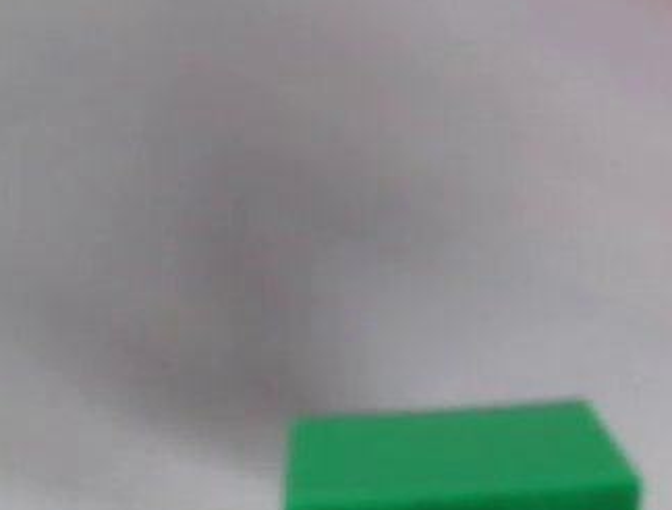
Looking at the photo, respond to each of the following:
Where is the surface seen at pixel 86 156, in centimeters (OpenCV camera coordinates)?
(-4.5, -1.8, 15.1)

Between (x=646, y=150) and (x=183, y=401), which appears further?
(x=646, y=150)

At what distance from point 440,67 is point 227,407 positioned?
0.250 feet

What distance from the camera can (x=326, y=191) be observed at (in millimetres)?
161

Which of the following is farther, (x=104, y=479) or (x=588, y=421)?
(x=104, y=479)

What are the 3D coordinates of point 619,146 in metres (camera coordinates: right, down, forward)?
(0.059, -0.023, 0.176)

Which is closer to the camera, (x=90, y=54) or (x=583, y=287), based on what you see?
(x=90, y=54)

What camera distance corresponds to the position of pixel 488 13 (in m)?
0.170

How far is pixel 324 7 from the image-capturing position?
0.530 feet

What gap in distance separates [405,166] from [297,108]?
23 millimetres

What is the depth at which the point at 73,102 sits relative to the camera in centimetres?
15.0

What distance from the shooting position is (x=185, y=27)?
6.12 inches

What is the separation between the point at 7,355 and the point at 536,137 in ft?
0.362

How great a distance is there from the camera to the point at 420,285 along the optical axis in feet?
0.542

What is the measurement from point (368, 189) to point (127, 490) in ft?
0.235

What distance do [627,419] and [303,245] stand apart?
78mm

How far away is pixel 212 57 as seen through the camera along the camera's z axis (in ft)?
0.514

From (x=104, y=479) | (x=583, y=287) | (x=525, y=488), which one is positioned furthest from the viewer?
(x=583, y=287)

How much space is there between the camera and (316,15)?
0.528 feet

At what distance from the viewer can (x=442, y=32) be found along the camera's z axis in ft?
0.548

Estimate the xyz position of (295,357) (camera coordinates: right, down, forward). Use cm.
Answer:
(-0.7, 1.9, 15.9)

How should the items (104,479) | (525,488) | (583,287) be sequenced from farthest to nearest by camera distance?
(583,287) → (104,479) → (525,488)
